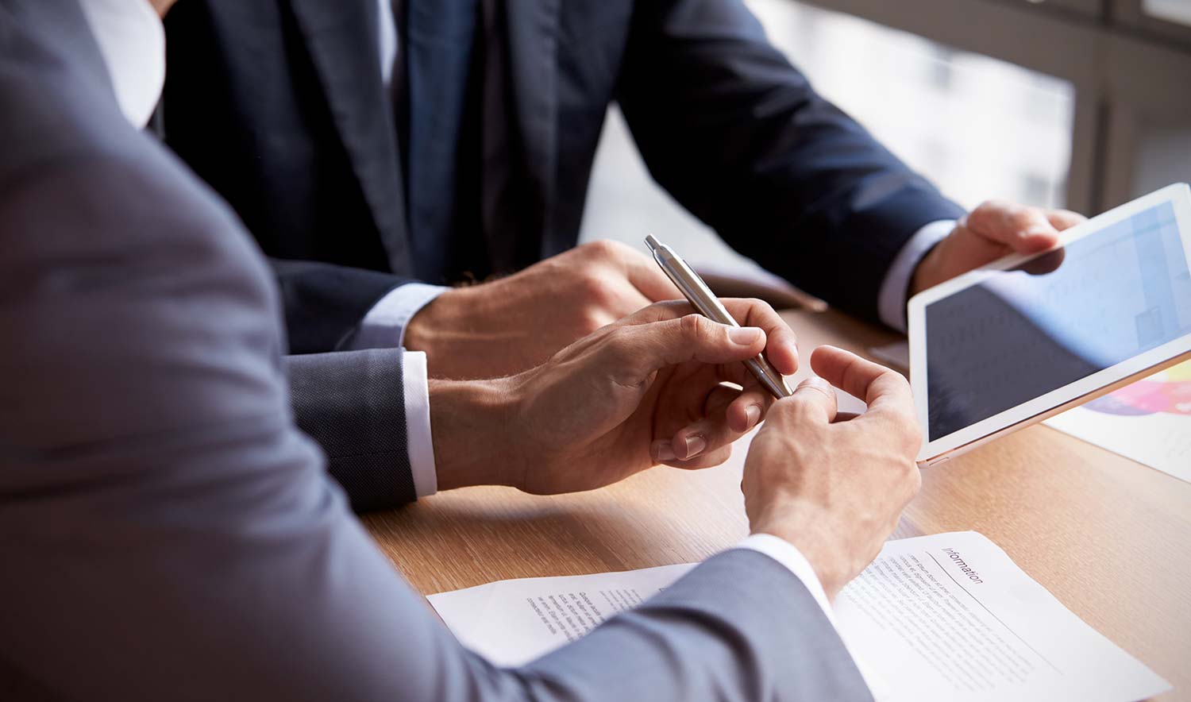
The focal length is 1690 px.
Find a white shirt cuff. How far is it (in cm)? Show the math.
Location: (807, 580)
Edge pixels: (765, 534), (880, 688)
Size in the image = √((880 - 765)² + (688 - 534)²) = 192 px
Physical size ≈ 7.9 cm
Depth = focal length × physical size / size in the image = 1690 × 7.9 / 192 = 69.5 cm
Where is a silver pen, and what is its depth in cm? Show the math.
Location: (712, 310)
Edge pixels: (648, 236), (786, 396)
Size in the image = √((786 - 648)² + (396 - 236)²) = 211 px
Physical size ≈ 10.7 cm
Depth = focal length × physical size / size in the image = 1690 × 10.7 / 211 = 85.7 cm
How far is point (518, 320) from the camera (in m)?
0.985
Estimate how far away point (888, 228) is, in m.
1.095
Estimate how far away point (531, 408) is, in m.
0.840
